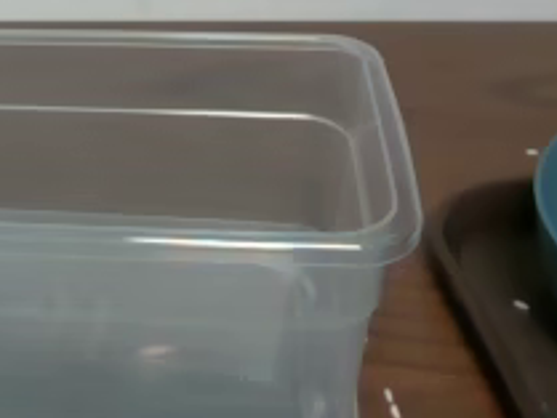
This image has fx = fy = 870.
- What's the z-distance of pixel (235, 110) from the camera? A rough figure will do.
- 35 cm.
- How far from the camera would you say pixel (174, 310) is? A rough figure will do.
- 25 cm.
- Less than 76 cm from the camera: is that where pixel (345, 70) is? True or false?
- True.
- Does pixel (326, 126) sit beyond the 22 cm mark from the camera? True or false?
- True.
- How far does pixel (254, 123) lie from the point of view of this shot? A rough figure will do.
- 35 cm.
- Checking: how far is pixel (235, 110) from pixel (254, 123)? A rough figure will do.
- 1 cm.
